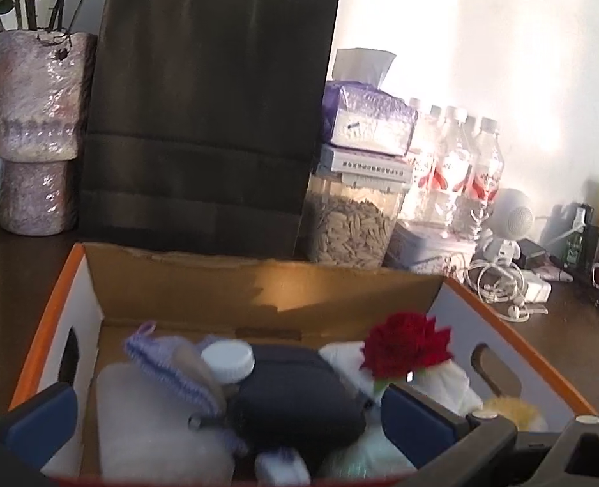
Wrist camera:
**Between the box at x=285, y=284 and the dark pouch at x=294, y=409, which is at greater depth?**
the box

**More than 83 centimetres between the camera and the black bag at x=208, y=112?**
no

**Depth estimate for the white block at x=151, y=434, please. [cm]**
21.0 centimetres

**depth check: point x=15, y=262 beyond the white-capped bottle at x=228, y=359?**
yes

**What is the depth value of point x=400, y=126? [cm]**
52.9 centimetres

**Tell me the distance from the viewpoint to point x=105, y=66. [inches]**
18.1 inches

